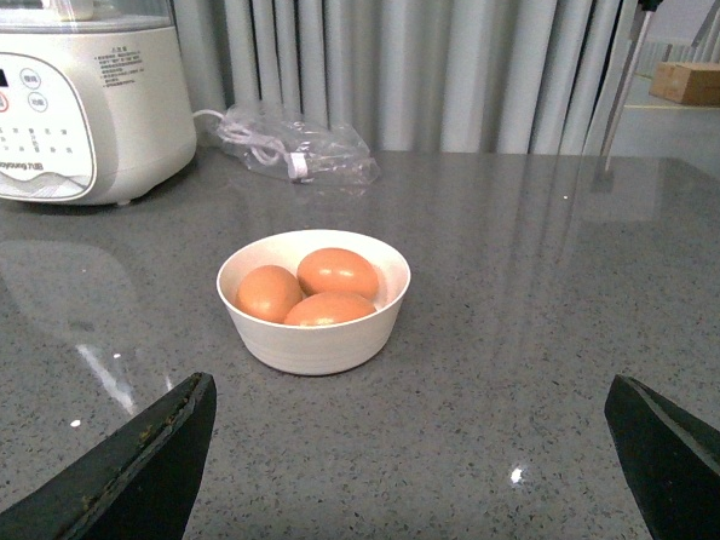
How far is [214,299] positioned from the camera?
1.181ft

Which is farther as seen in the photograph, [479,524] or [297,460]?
[297,460]

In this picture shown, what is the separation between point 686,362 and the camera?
30.1 cm

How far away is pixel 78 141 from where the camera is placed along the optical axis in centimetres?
44.0

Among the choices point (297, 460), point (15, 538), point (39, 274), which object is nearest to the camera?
point (15, 538)

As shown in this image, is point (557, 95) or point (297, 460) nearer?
point (297, 460)

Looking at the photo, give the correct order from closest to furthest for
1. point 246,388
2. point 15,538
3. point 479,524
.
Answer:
point 15,538 < point 479,524 < point 246,388

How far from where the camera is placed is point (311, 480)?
0.226 m

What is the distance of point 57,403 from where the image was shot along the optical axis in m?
0.267

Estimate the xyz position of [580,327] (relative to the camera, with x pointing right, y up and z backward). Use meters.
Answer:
(0.154, -0.040, -0.333)

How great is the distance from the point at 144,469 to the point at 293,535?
15.5 centimetres

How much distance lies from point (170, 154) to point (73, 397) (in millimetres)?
328

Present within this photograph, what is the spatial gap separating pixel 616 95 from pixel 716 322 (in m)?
0.461

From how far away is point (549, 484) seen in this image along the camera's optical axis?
0.224 m

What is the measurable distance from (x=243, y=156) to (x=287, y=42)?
163mm

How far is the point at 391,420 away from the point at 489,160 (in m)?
0.500

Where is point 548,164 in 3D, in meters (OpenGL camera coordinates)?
(0.256, 0.144, -0.652)

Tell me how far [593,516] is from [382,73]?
60.9 centimetres

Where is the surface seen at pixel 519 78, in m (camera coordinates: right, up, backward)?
(0.220, 0.264, -0.664)

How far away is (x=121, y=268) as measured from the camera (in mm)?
401

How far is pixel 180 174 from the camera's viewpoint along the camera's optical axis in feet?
1.983

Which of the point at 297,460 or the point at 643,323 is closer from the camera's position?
the point at 297,460

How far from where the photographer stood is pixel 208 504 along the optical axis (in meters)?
0.215
